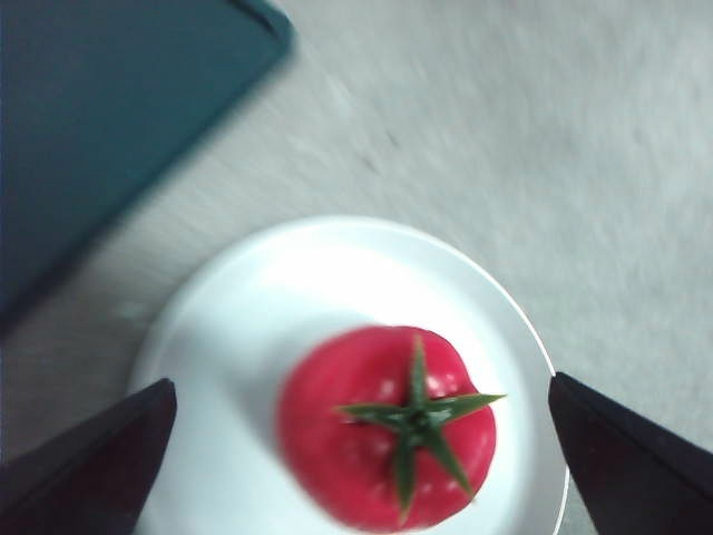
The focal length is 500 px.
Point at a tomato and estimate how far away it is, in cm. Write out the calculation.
Location: (387, 426)
Edge pixels: (314, 350), (463, 507)
Apparent size = sqrt((463 - 314)**2 + (507 - 350)**2) = 216 px
Physical size ~ 7.4 cm
Depth = focal length * physical size / apparent size = 500 * 7.4 / 216 = 17.1 cm
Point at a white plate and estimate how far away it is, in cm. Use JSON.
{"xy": [310, 279], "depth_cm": 25.4}
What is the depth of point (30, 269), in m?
0.231
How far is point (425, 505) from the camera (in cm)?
16.7
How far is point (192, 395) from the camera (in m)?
0.223
